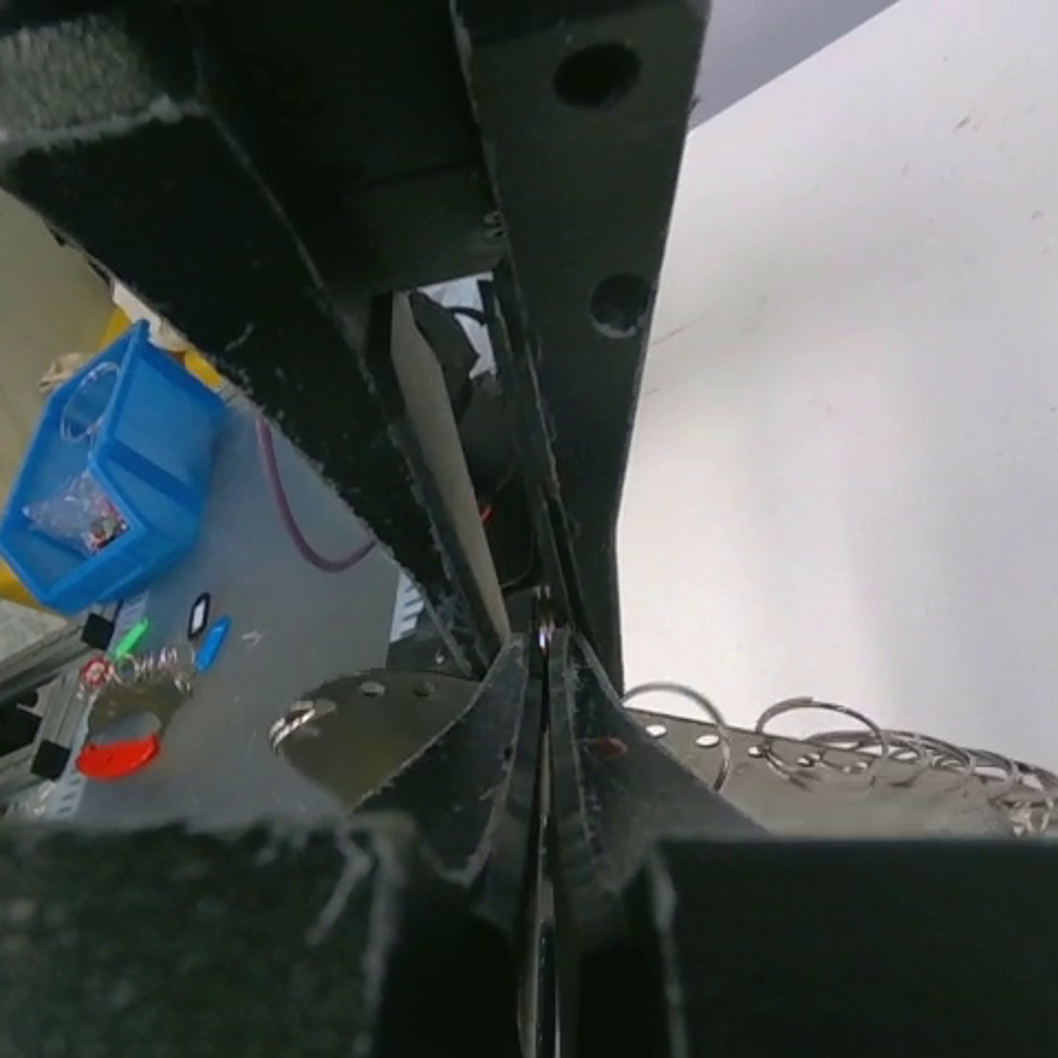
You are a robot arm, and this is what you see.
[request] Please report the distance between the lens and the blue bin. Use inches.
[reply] 33.1 inches
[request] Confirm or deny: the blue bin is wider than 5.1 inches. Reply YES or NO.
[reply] YES
